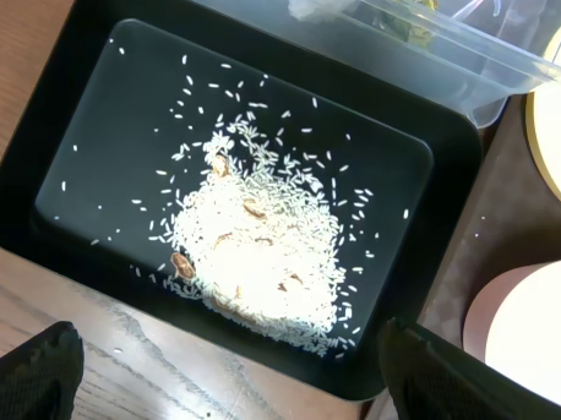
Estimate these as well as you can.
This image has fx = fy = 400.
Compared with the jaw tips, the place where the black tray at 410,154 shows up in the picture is higher.
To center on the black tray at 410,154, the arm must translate right.
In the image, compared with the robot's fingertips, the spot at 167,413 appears lower.
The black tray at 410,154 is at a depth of 28 cm.
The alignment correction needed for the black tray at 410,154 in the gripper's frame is 13 cm to the right and 2 cm down.
